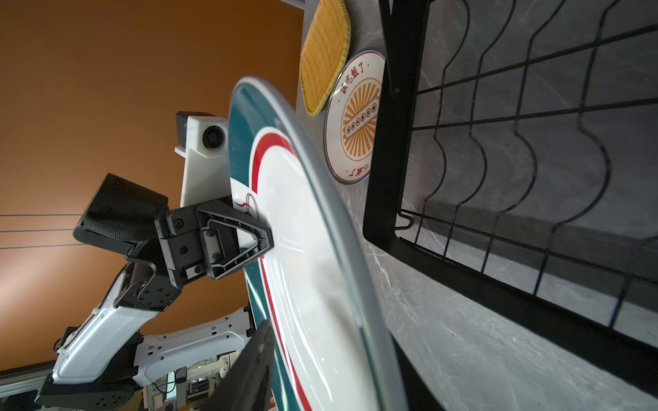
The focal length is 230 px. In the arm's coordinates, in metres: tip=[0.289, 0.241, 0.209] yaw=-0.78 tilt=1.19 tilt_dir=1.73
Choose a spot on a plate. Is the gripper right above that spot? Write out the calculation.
Plate: pixel (309, 283)
Spot straight below the gripper: (539, 280)
Error right in the image ≈ -0.038 m
Error up in the image ≈ 0.009 m
Image right, in the arm's axes = (cos(yaw), sin(yaw)) = (cos(-0.78), sin(-0.78)) = (0.711, -0.703)
Image up, in the arm's axes = (-sin(yaw), cos(yaw)) = (0.703, 0.711)
Move = error right * image right + error up * image up = -0.038 * (0.711, -0.703) + 0.009 * (0.703, 0.711) = (-0.021, 0.033) m
Target = tip + move = (0.289, 0.241) + (-0.021, 0.033) = (0.268, 0.274) m
Length of the move = sqrt((-0.021)^2 + 0.033^2) = 0.039 m
Lined up (within 0.02 m)? 0.039 >= 0.02, so no
